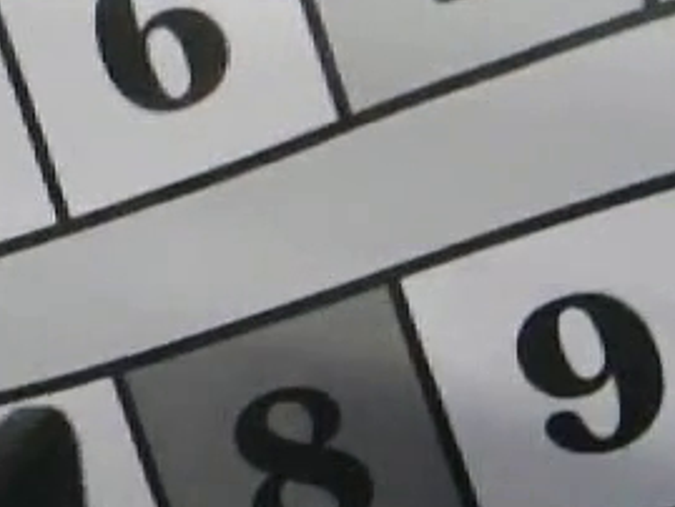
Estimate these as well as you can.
Operator: If you stretched a string from pixel column 312, row 420 straight to pixel column 480, row 395, how long would it be in cm?
Robot: Estimated: 2.6 centimetres.
Operator: I'd like the distance from the camera to pixel column 613, row 166. Answer in cm.
Robot: About 17.1 centimetres from the camera.
Operator: depth of pixel column 535, row 176
Answer in cm.
Robot: Roughly 17.4 centimetres.
Operator: depth from camera for pixel column 312, row 420
Answer in cm.
Robot: Roughly 18.6 centimetres from the viewpoint.
Operator: what depth is pixel column 277, row 252 at
Answer in cm.
Robot: Looks like 18.4 centimetres.
